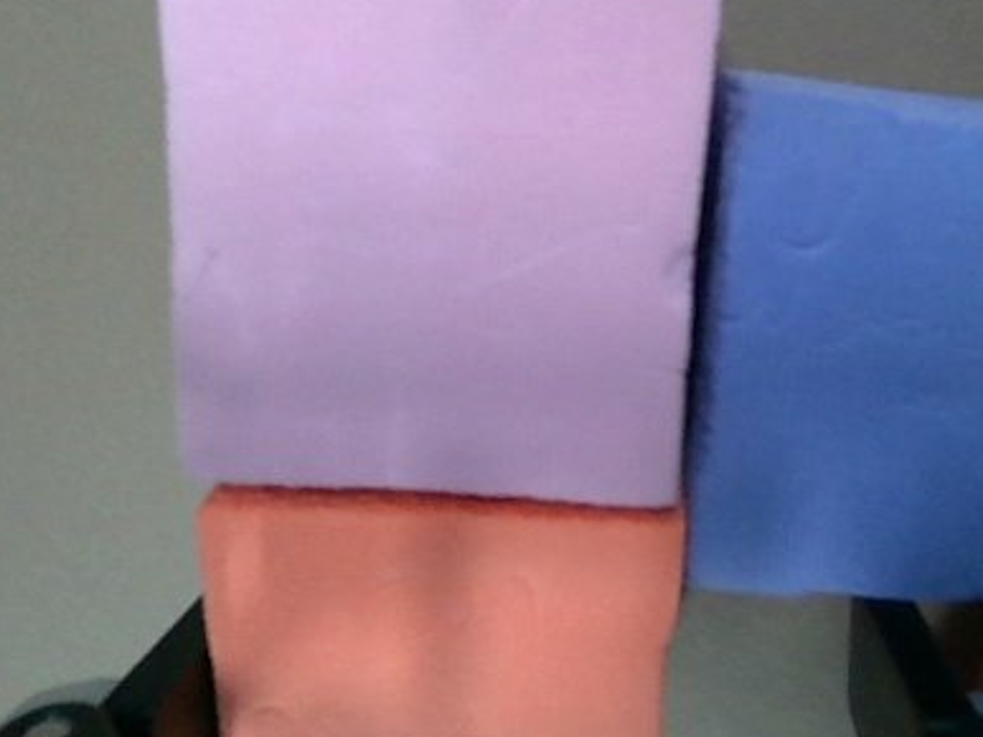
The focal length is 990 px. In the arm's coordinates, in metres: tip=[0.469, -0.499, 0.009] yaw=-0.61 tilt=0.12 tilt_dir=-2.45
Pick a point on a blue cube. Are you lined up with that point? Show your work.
Blue cube: pixel (979, 336)
Where the gripper would land: (566, 629)
Offset right in the image ≈ 0.051 m
Offset up in the image ≈ 0.063 m
Image right, in the arm's axes = (cos(yaw), sin(yaw)) = (cos(-0.61), sin(-0.61)) = (0.820, -0.573)
Image up, in the arm's axes = (-sin(yaw), cos(yaw)) = (0.573, 0.820)
Move = offset right * image right + offset up * image up = 0.051 * (0.820, -0.573) + 0.063 * (0.573, 0.820) = (0.078, 0.022) m
Goal = tip + move = (0.469, -0.499) + (0.078, 0.022) = (0.547, -0.477) m
Length of the move = sqrt(0.078^2 + 0.022^2) = 0.081 m
Lined up (within 0.02 m)? 0.081 >= 0.02, so no
